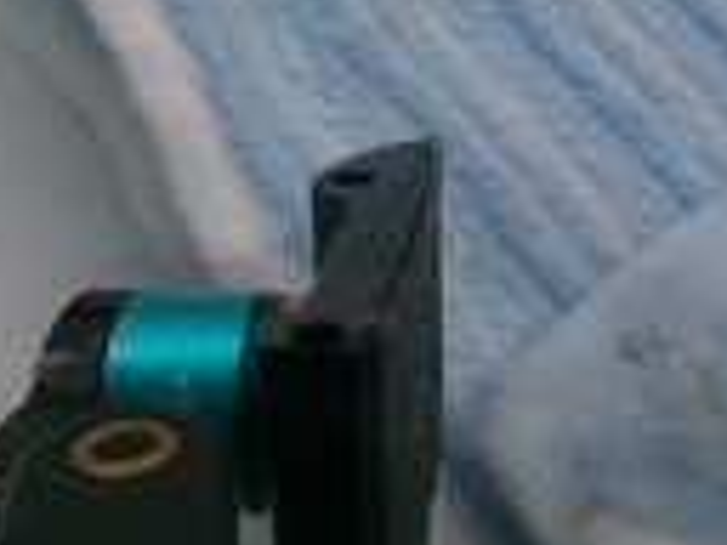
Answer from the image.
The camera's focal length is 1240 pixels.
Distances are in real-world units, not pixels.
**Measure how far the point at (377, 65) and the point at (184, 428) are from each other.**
about 0.066 metres

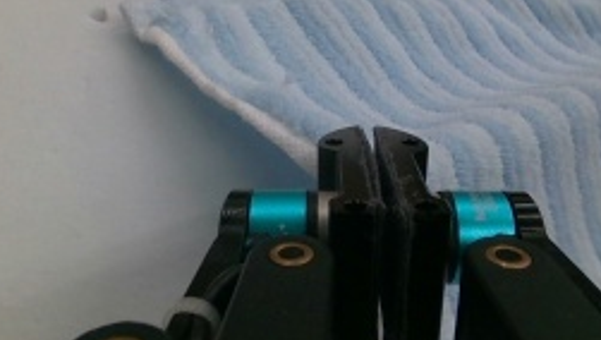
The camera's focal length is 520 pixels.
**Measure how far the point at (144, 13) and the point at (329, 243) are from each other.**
about 0.126 metres

